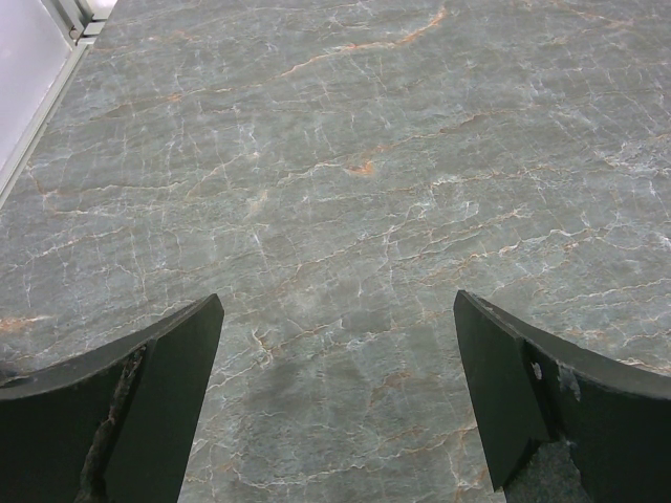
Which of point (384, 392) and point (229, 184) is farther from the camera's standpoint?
point (229, 184)

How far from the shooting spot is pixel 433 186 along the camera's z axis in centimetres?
27.8

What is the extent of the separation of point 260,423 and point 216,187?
0.164 m

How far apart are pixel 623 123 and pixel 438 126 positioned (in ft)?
0.442

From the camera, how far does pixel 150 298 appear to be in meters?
0.246

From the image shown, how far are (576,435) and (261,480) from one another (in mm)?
160

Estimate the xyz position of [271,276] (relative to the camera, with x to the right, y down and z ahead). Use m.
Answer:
(-0.043, 0.014, 0.249)

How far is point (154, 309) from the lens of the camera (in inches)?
9.51

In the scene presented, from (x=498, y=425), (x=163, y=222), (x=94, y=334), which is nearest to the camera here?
(x=498, y=425)

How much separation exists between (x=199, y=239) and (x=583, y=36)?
0.366 meters

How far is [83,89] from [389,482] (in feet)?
1.290

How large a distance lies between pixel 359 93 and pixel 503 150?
12.3cm

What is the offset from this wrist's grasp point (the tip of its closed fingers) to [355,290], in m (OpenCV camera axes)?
(0.010, 0.004, 0.091)

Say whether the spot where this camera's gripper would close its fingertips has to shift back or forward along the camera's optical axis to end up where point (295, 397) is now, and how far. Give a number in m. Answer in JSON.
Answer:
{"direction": "forward", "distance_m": 0.061}

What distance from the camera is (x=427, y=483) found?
0.186 meters

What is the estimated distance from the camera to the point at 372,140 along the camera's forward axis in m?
0.304

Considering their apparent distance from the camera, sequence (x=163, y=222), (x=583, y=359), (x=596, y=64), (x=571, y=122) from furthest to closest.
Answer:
(x=596, y=64) → (x=571, y=122) → (x=163, y=222) → (x=583, y=359)

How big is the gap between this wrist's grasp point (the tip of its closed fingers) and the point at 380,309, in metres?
0.088

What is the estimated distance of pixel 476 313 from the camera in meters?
0.126

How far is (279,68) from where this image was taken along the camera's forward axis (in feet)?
1.175

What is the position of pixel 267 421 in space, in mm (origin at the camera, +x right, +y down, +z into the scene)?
(-37, 84, 205)

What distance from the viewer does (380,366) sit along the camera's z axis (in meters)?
0.216

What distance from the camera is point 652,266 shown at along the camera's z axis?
23.7 cm

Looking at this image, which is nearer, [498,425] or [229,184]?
[498,425]

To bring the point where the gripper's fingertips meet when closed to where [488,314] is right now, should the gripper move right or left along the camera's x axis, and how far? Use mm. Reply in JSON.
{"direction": "right", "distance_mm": 43}

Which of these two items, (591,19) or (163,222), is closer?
(163,222)

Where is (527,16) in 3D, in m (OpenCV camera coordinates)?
(0.174, -0.221, 0.379)
